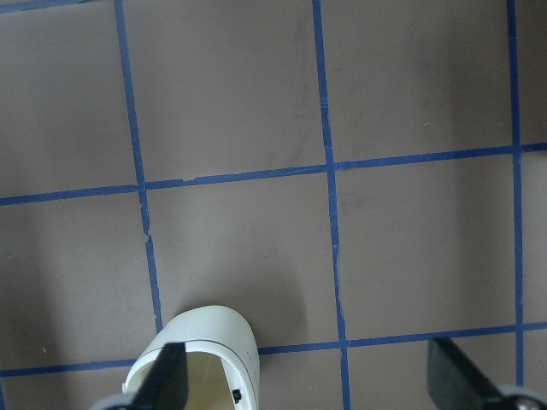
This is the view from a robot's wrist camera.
range to point (16,178): 50.3 centimetres
point (324,38) camera distance: 47.9 centimetres
range to point (189,264): 51.8 centimetres
